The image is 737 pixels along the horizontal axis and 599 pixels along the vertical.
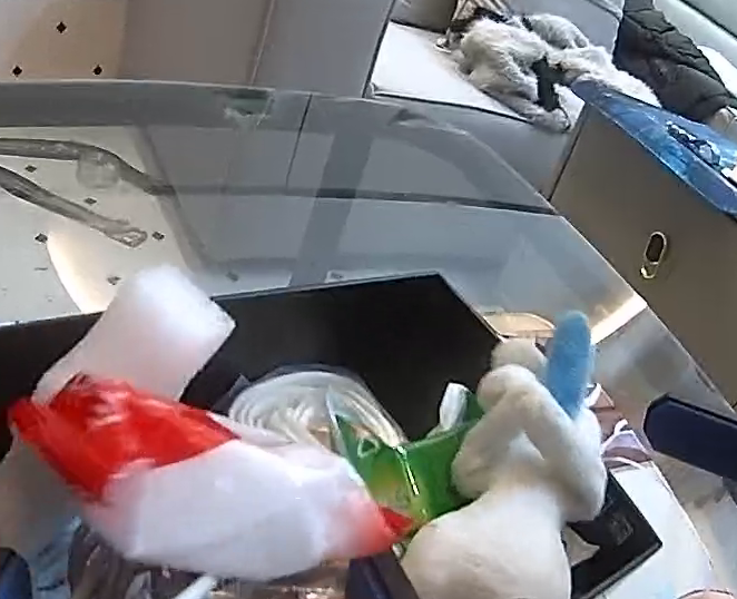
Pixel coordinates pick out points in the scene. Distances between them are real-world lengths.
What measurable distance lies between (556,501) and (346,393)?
83 mm

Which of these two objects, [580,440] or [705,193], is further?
[705,193]

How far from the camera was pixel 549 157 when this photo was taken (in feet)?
3.867

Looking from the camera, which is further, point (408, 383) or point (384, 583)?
point (408, 383)

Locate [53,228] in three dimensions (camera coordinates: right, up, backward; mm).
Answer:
(-161, 40, -328)

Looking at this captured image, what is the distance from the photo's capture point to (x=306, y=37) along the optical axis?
862mm

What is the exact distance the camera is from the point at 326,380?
0.217 meters

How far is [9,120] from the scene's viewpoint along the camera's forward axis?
41.1 cm

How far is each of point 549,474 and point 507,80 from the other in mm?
1080

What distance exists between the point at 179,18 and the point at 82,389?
3.763 ft

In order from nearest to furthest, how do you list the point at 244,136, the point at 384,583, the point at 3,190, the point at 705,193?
the point at 384,583, the point at 3,190, the point at 244,136, the point at 705,193

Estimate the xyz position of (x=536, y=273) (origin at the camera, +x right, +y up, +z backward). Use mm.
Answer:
(113, 19, -451)

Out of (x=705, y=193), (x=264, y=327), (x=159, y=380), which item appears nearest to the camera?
(x=159, y=380)

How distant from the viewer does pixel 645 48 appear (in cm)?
158.8

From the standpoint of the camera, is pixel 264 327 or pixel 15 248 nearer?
pixel 264 327

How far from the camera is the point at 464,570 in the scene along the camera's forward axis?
5.17 inches

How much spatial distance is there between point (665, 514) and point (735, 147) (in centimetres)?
83.2

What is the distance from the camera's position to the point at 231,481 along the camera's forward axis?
0.100 m

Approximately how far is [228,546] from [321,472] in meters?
0.024

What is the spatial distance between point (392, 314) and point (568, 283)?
10.23 inches

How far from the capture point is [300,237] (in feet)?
1.322

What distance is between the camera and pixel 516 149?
44.70 inches

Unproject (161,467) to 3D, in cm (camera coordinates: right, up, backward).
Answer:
(-3.1, -2.5, -9.8)
